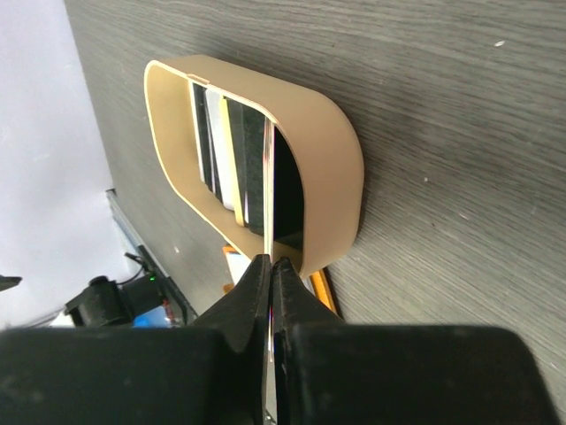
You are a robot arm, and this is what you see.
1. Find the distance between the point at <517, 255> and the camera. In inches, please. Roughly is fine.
It's 6 in away.
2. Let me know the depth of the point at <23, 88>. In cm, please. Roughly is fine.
I'd estimate 68 cm.
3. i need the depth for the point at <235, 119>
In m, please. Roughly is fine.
That's 0.21 m.
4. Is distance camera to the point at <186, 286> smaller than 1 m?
Yes.
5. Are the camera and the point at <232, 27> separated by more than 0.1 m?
Yes.
